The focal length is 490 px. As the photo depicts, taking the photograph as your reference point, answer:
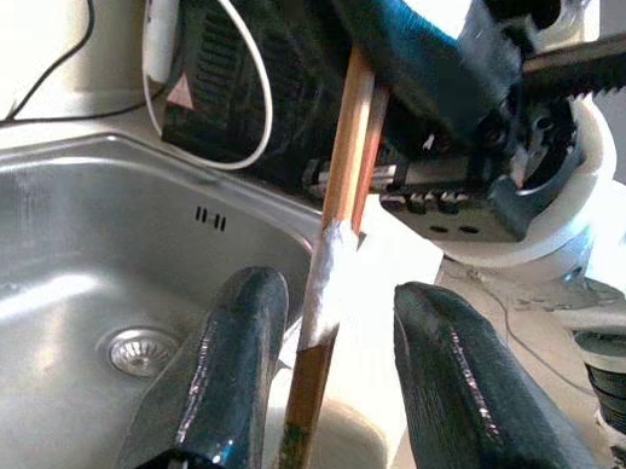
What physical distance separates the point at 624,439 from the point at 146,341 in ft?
1.594

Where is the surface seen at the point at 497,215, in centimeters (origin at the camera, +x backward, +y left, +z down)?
(-13.5, -5.0, -0.5)

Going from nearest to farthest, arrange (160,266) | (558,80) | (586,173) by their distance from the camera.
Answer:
(558,80) → (586,173) → (160,266)

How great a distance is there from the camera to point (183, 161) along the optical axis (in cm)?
62.7

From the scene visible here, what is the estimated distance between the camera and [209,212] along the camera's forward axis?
0.586m

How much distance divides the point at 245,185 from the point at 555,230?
48.6cm

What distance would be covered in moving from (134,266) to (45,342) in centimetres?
14.5

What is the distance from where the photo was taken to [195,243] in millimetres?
603

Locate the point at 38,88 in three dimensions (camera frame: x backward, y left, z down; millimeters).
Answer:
(-601, 346, -183)

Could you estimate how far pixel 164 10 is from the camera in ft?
1.948

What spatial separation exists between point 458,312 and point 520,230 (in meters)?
0.075

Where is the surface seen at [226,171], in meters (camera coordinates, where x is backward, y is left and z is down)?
(-0.633, 0.112, -0.081)

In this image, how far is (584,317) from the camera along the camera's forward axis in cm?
22.6

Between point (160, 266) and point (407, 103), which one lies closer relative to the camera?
point (407, 103)

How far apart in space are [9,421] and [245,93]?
17.11 inches

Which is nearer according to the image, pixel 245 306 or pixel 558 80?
pixel 245 306

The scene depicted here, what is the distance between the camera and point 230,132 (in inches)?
24.55

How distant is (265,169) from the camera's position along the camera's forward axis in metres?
0.628

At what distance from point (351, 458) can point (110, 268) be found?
463 mm

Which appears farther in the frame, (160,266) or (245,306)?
(160,266)

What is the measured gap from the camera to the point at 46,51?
1.938 ft

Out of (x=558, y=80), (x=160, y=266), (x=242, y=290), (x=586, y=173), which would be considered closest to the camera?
(x=242, y=290)

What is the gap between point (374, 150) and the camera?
0.104m
